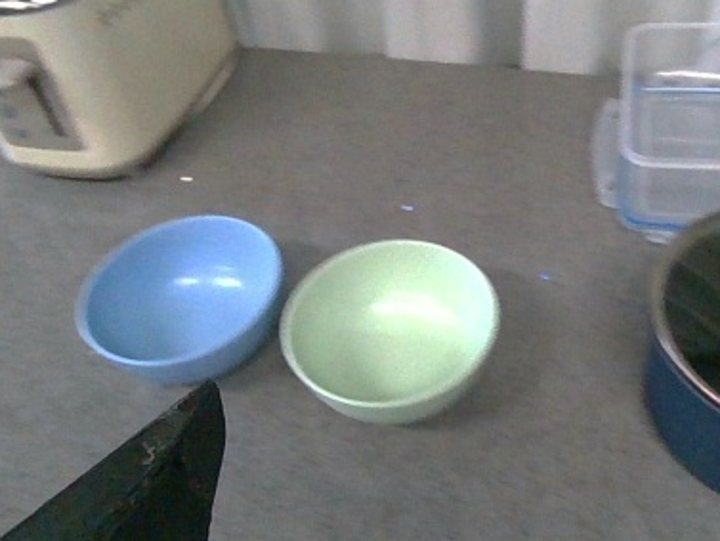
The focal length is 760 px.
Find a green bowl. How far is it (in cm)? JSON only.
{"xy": [390, 327], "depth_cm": 52.0}
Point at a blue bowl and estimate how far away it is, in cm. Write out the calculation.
Location: (178, 308)
Endpoints: (79, 300), (277, 300)
Apparent size = 277 − 79 = 198 px
Physical size ≈ 13.0 cm
Distance from the camera = focal length × physical size ÷ apparent size = 760 × 13.0 ÷ 198 = 49.9 cm
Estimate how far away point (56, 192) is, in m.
0.677
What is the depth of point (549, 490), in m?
0.439
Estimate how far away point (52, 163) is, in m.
0.656
